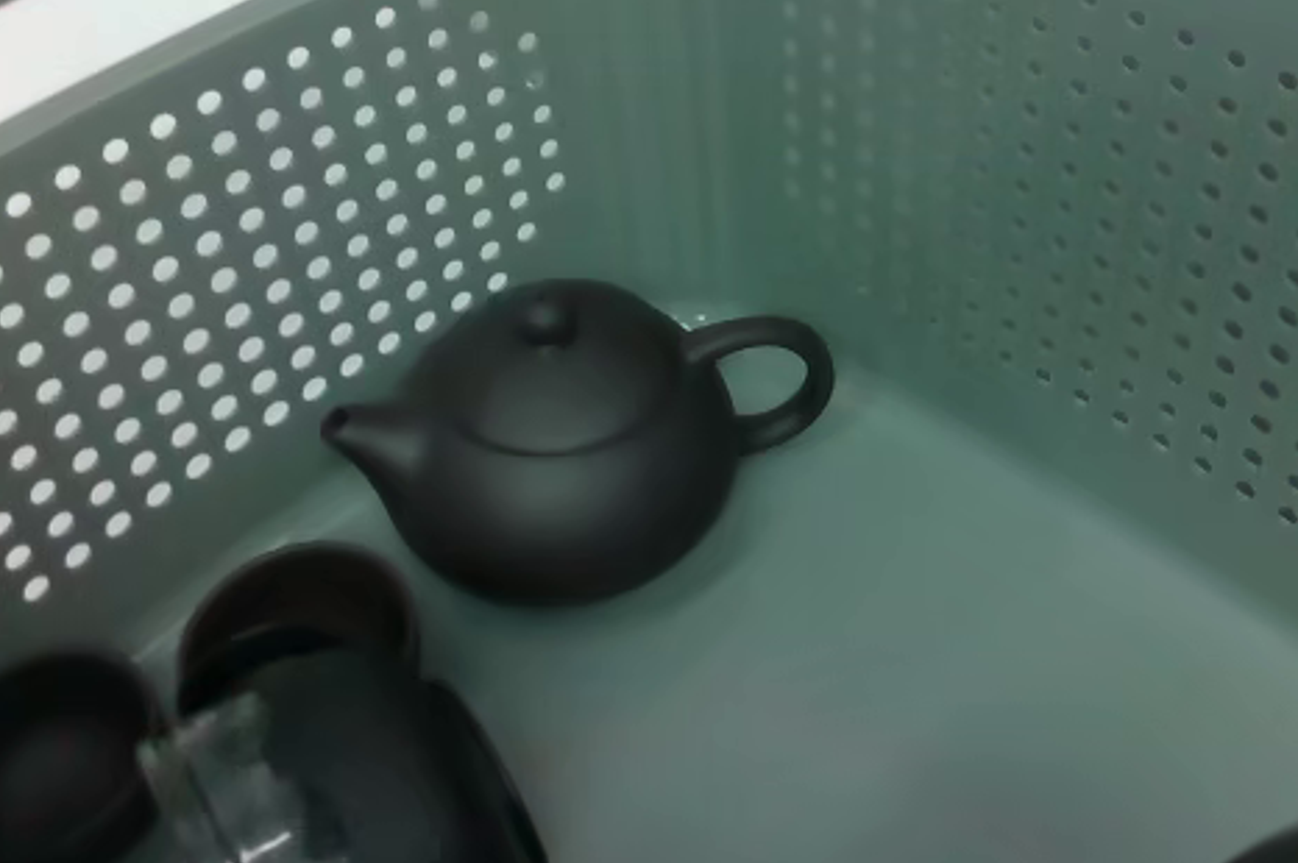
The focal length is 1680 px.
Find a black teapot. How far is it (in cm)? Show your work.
Position in the image: (558, 449)
Edges: (415, 551), (733, 321)
Apparent size = sqrt((733 - 415)^2 + (551 - 321)^2) = 392 px
Actual size ≈ 9.0 cm
Distance from the camera = focal length * actual size / apparent size = 1680 * 9.0 / 392 = 38.6 cm
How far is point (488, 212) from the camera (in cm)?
39.9
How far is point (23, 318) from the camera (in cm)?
32.5
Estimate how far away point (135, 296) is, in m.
0.341
